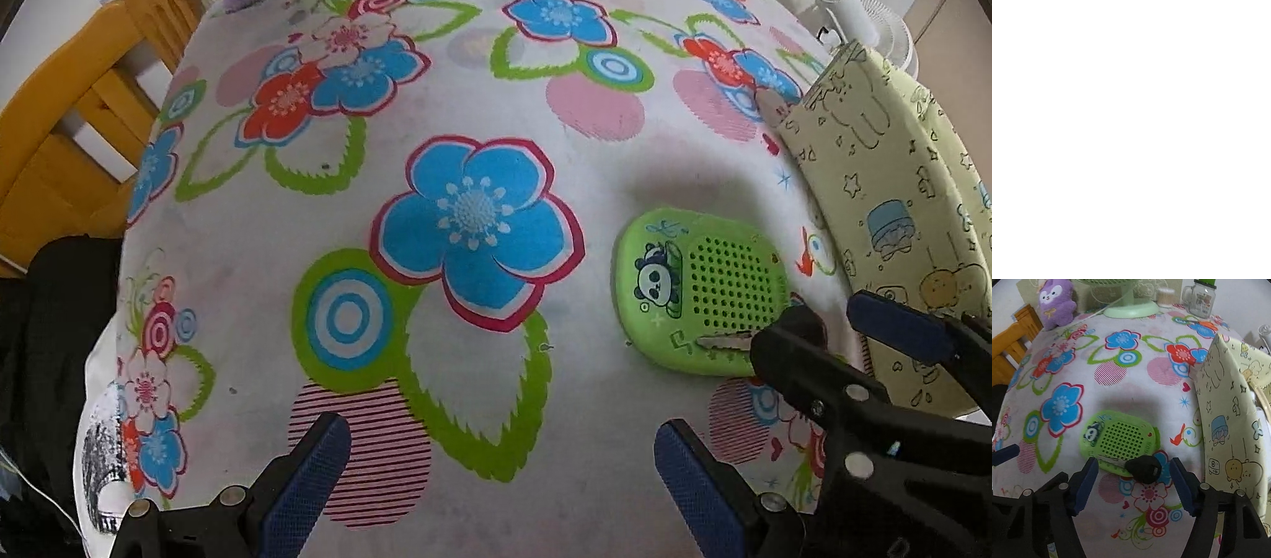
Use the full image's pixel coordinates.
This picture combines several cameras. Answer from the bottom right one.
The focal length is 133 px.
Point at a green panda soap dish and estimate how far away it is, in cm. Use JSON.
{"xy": [1117, 439], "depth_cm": 15.7}
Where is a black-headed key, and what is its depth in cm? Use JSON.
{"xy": [1145, 471], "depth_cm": 13.6}
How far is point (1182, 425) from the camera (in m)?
0.166
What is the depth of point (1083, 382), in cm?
20.0
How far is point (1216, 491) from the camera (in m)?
0.065
